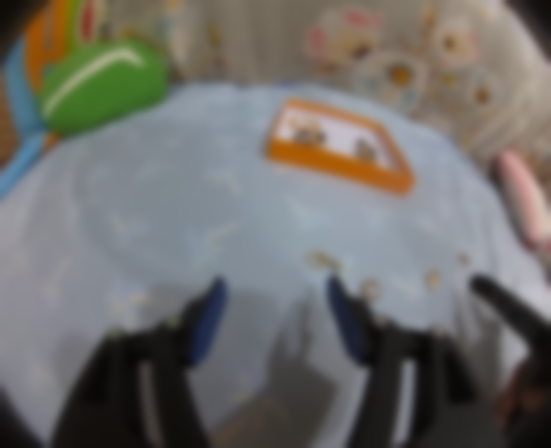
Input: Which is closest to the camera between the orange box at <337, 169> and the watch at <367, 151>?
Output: the orange box
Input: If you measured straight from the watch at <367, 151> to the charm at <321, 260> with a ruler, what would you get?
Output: 236 millimetres
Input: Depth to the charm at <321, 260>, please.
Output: 165 millimetres
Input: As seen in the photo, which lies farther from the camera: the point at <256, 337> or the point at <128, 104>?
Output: the point at <128, 104>
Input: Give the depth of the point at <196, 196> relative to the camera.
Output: 195 millimetres
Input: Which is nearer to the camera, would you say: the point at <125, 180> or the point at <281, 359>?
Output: the point at <281, 359>
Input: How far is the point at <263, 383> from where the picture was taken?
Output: 97 millimetres
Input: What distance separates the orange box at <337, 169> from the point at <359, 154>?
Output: 94 millimetres
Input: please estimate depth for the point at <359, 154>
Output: 315 millimetres
